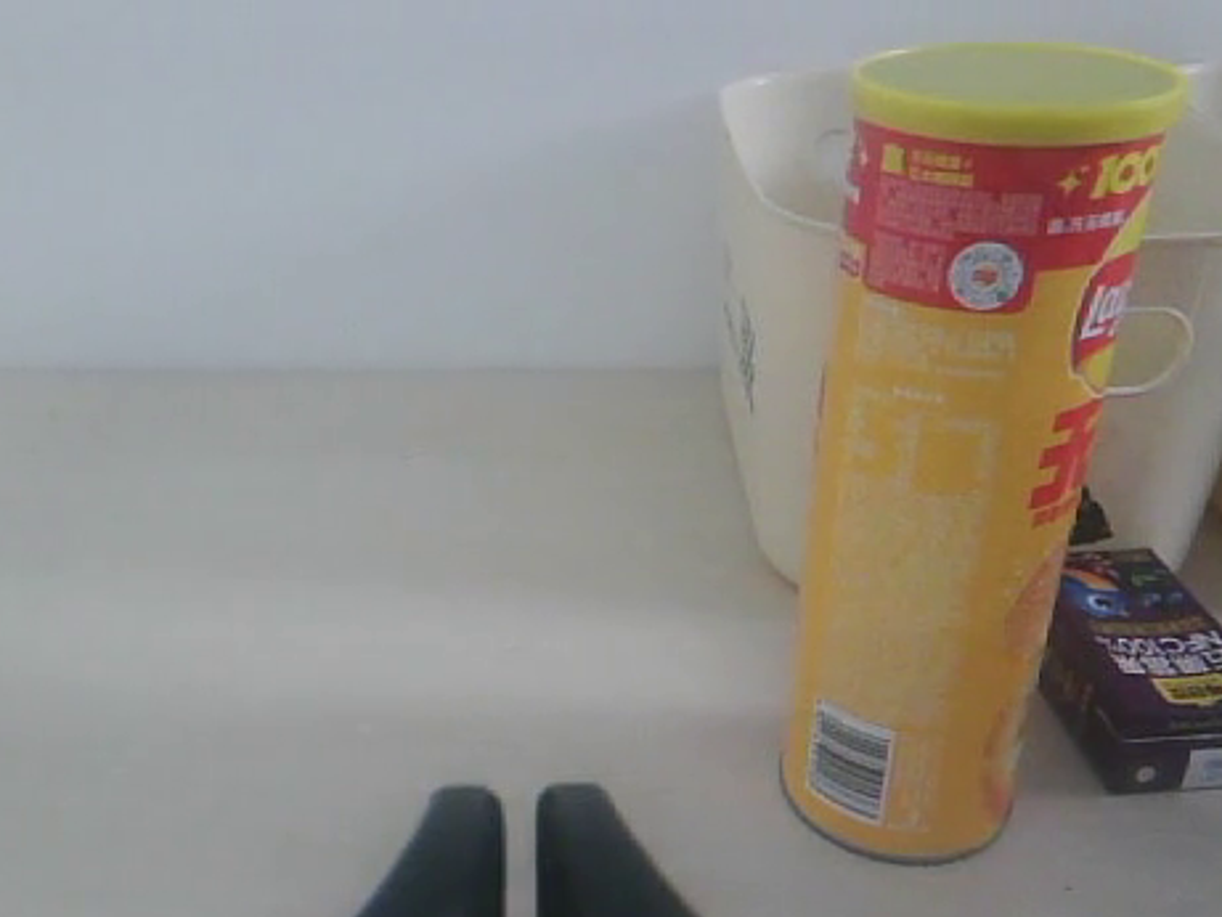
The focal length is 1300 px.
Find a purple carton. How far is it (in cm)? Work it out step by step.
Location: (1162, 701)
Edge pixels: (1083, 749), (1215, 623)
Span in the image = sqrt((1215 - 1083)**2 + (749 - 623)**2) = 182 px
True span ~ 5.6 cm
Distance from the camera = focal length * true span / span in the image = 1300 * 5.6 / 182 = 40.0 cm
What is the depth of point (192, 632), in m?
0.48
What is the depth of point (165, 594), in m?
0.50
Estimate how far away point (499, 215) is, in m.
0.64
